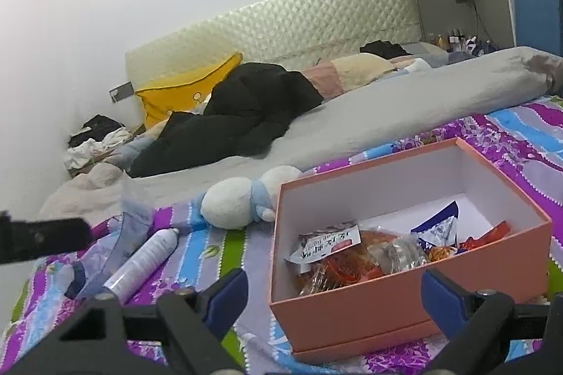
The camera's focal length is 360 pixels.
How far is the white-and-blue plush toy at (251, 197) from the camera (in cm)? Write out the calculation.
Real size ≈ 9.2 cm
Edges: (247, 178), (257, 221)
Apparent size = √((257 - 247)² + (221 - 178)²) = 44 px
Depth = focal length × real size / apparent size = 360 × 9.2 / 44 = 75.3 cm
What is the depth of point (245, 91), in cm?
115.9
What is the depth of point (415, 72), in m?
1.218
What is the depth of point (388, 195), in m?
0.673
